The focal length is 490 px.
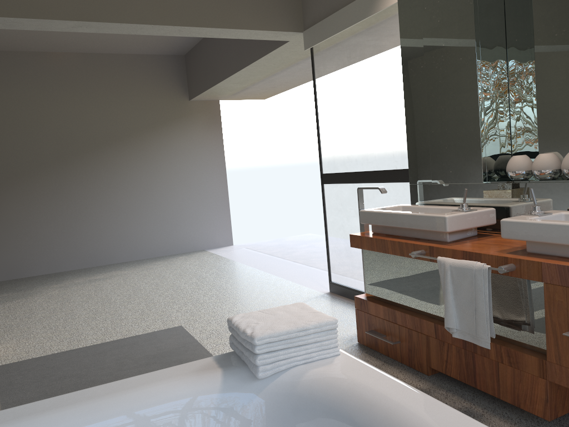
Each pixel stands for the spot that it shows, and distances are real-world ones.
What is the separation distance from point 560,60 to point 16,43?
6165 mm

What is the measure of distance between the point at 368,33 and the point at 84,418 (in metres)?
8.61

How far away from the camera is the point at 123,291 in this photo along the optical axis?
17.3 ft

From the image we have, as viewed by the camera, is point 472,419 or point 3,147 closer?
point 472,419

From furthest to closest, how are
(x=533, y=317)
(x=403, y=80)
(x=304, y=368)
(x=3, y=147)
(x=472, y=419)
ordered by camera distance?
1. (x=3, y=147)
2. (x=403, y=80)
3. (x=533, y=317)
4. (x=304, y=368)
5. (x=472, y=419)

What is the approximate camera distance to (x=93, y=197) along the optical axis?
6.99 meters

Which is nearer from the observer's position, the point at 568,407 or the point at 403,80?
the point at 568,407

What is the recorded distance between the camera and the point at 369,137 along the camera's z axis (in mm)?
6151

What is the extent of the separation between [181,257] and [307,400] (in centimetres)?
592

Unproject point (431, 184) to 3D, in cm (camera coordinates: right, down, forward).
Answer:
(92, -15, 308)

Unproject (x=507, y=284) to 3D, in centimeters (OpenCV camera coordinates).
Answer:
(97, 33, 215)

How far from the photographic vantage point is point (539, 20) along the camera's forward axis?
2.55 m

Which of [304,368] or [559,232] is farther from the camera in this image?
[559,232]

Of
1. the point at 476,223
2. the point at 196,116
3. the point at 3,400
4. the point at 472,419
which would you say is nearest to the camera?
the point at 472,419

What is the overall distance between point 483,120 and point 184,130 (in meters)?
5.56

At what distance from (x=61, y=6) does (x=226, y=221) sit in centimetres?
478

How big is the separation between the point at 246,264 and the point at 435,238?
388 centimetres

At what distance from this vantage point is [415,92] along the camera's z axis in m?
3.11

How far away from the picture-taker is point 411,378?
8.53 ft

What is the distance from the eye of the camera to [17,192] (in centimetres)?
656

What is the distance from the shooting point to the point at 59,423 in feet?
4.64

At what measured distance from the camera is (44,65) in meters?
6.65

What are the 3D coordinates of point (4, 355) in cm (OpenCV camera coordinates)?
(-201, 105, 353)
